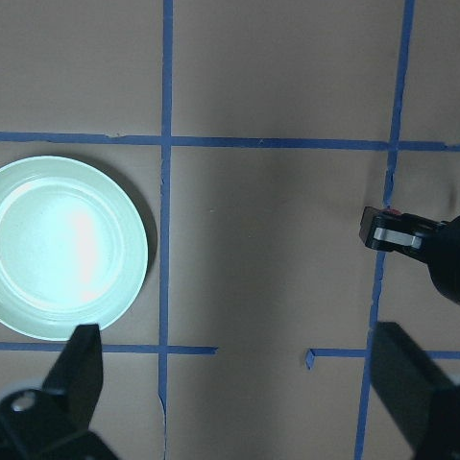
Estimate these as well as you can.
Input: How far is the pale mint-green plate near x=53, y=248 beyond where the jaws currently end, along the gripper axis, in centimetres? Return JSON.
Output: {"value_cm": 32.3}
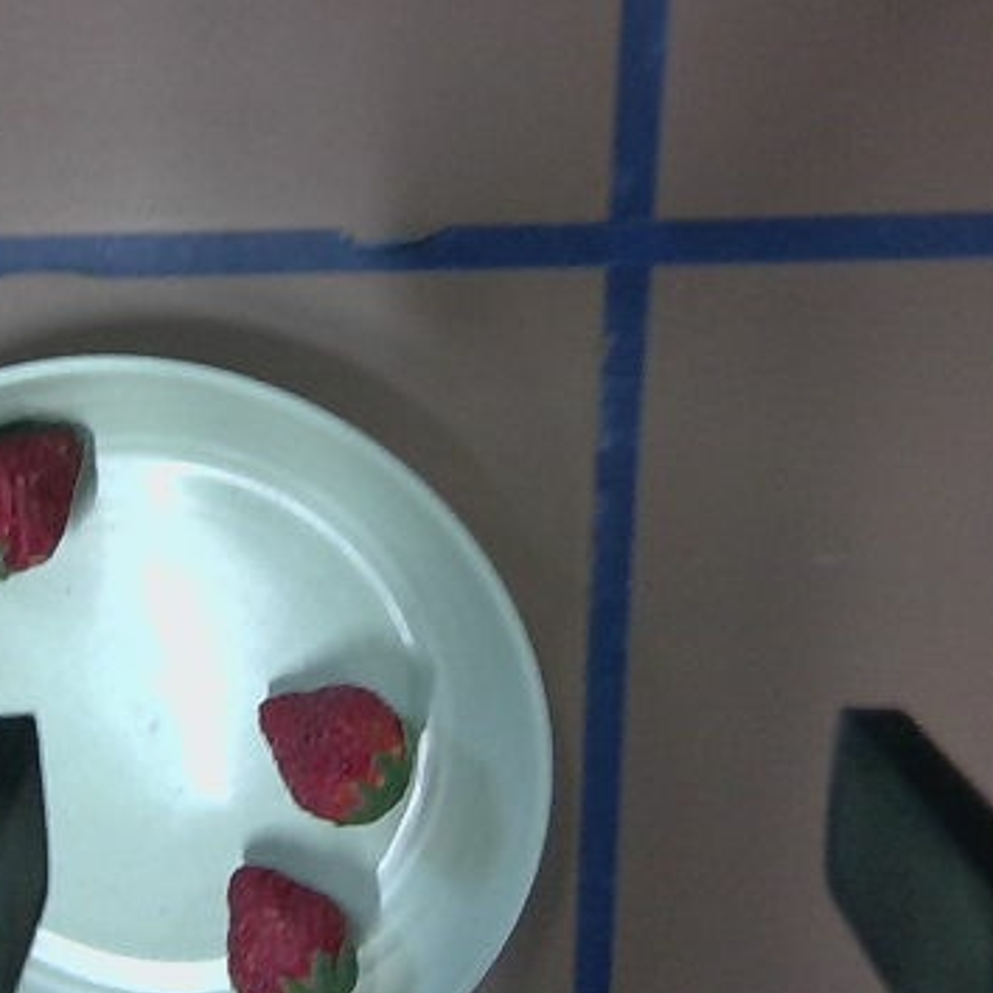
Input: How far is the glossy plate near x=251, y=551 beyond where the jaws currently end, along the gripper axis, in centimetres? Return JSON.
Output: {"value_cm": 13.2}
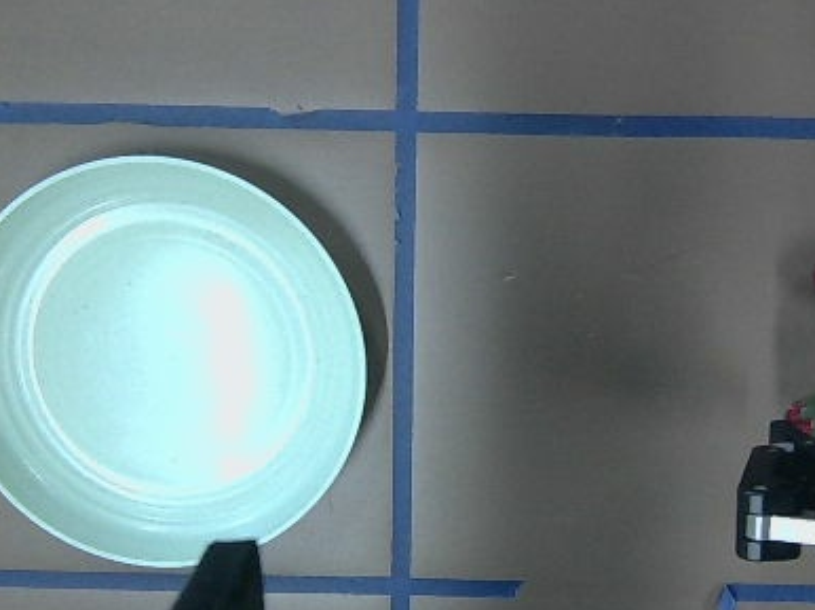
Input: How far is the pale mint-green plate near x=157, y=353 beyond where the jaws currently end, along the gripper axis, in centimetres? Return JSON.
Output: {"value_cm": 31.9}
